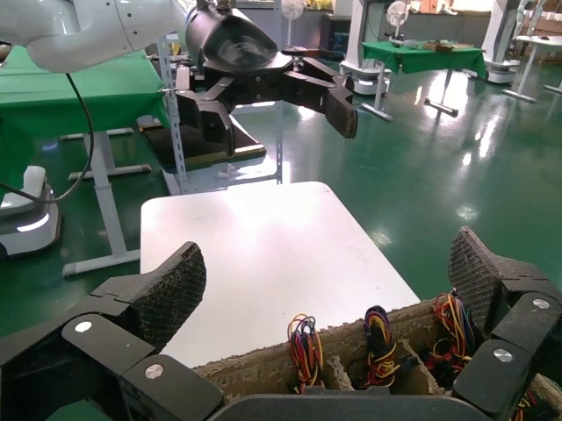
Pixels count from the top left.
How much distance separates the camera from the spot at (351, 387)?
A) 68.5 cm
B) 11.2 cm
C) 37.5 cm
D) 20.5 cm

C) 37.5 cm

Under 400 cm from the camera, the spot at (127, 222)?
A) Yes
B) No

A) Yes

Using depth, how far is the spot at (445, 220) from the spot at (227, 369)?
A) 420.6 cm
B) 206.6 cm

B) 206.6 cm

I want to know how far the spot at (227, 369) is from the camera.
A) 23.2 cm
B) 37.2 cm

B) 37.2 cm

